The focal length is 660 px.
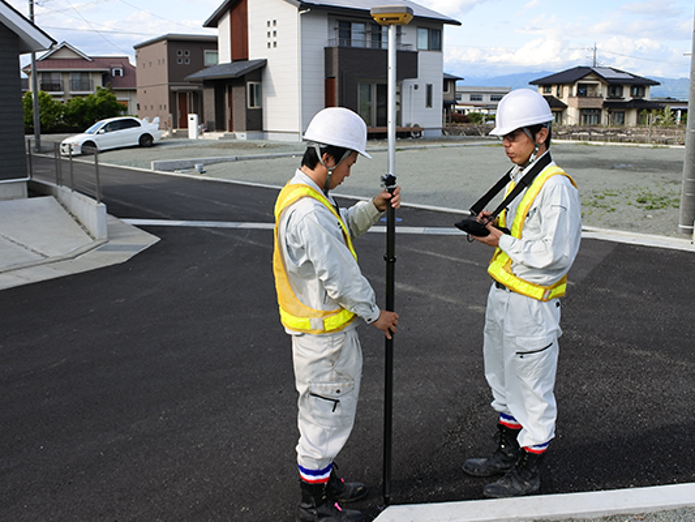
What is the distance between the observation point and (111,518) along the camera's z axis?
3376mm

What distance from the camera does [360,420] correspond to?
14.6 ft

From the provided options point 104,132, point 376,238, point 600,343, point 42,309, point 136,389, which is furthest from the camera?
point 104,132

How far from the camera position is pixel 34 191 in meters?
14.0

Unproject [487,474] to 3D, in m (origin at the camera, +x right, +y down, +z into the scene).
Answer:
(0.79, 1.21, 3.77)

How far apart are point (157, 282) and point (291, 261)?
554 centimetres

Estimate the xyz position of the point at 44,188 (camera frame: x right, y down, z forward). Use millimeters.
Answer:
(-6187, -1481, 13618)

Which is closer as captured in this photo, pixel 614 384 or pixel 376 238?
pixel 614 384

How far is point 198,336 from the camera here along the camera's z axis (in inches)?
244

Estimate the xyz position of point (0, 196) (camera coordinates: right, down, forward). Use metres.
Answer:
(-6.73, -1.25, 12.93)

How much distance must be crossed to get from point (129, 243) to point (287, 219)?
26.3 feet

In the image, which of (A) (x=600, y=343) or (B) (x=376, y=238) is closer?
(A) (x=600, y=343)

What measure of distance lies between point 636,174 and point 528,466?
17.0m

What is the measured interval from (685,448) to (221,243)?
7658mm

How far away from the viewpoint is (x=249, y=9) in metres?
35.2

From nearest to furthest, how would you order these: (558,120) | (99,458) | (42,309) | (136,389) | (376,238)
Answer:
(99,458)
(136,389)
(42,309)
(376,238)
(558,120)

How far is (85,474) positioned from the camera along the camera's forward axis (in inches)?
150

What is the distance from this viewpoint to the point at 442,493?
3601mm

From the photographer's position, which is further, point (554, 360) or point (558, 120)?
point (558, 120)

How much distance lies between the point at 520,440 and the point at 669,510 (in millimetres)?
780

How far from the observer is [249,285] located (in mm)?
7995

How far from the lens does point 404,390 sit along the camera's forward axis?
4.93 meters

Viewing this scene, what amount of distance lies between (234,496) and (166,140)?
116 feet
